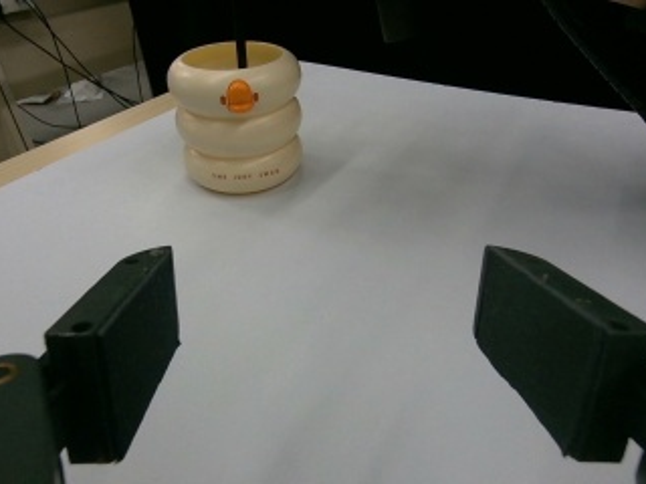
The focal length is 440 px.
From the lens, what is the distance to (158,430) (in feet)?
0.65

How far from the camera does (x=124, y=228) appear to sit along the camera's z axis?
0.32 metres

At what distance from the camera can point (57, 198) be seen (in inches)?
13.74

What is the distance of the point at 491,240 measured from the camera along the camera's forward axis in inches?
12.50

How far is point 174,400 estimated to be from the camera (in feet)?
0.69

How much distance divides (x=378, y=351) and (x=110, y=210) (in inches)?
9.34

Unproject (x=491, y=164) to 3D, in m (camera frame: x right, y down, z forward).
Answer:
(0.152, -0.071, 0.409)

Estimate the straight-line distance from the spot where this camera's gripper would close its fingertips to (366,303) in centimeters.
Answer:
15.7

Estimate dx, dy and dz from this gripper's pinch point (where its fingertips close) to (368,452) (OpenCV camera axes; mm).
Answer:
(18, 86, 81)

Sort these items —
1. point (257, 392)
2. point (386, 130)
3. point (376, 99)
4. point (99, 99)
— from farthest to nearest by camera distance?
1. point (99, 99)
2. point (376, 99)
3. point (386, 130)
4. point (257, 392)

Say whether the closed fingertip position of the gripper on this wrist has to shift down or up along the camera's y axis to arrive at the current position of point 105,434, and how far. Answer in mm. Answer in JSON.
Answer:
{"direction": "down", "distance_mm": 24}

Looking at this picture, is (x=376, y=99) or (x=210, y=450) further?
(x=376, y=99)

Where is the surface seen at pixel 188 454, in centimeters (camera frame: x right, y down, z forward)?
(-5.9, 9.4, 18.9)

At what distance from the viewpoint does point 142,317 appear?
8.0cm

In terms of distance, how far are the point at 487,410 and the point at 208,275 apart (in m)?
0.18

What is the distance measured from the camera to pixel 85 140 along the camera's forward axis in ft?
1.58

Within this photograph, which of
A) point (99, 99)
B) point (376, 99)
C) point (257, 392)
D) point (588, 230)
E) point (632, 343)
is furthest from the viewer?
point (99, 99)

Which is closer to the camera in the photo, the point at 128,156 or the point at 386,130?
the point at 128,156

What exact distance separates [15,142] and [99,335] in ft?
5.66

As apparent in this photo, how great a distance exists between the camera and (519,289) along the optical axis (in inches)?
3.53

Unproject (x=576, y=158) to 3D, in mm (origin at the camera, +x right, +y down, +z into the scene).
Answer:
(234, -78, 421)

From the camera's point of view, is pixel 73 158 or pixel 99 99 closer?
pixel 73 158

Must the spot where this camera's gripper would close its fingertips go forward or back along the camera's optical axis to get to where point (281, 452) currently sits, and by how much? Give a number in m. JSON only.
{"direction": "forward", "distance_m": 0.079}

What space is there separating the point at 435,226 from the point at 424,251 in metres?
0.03

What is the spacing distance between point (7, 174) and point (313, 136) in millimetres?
314

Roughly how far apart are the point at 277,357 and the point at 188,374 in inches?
1.84

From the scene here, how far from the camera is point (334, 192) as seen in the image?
36.4cm
